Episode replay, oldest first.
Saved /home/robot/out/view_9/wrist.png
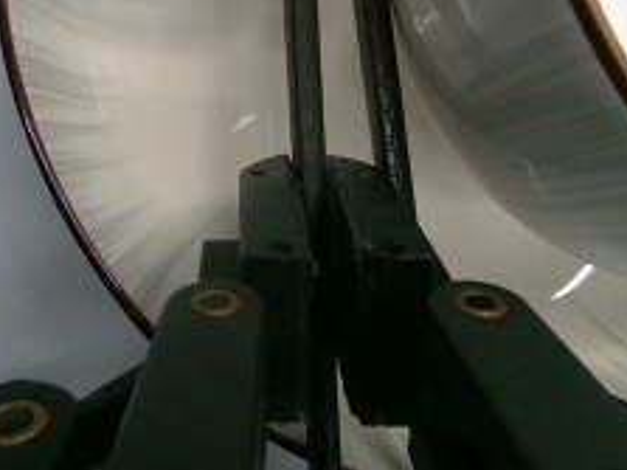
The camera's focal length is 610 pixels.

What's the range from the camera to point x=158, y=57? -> 117 mm
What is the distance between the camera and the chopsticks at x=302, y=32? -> 91 mm
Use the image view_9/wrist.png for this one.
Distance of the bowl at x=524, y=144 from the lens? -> 86 mm
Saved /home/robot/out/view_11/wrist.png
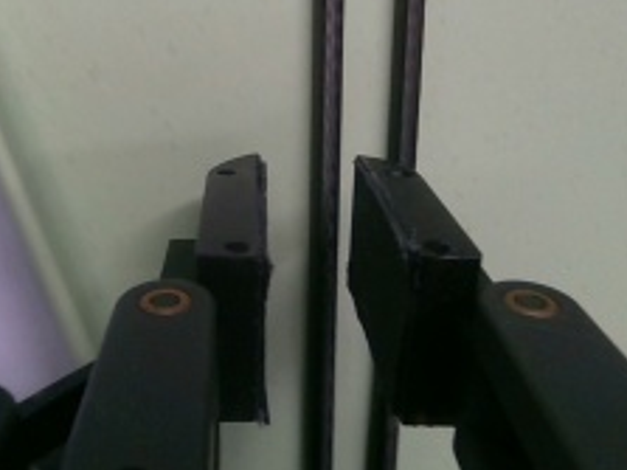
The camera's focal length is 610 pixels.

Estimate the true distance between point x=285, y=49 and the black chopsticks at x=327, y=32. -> 10 mm
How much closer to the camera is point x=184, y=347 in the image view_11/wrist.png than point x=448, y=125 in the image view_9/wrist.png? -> 36 mm
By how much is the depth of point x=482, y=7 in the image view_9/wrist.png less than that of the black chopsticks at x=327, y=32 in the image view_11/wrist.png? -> 42 mm
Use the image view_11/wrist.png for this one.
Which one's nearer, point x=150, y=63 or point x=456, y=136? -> point x=150, y=63
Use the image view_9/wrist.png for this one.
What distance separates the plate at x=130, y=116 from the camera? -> 110 mm
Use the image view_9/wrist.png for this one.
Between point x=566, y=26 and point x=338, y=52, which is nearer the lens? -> point x=566, y=26
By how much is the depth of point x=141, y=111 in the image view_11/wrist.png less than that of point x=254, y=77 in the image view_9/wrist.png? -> 20 mm
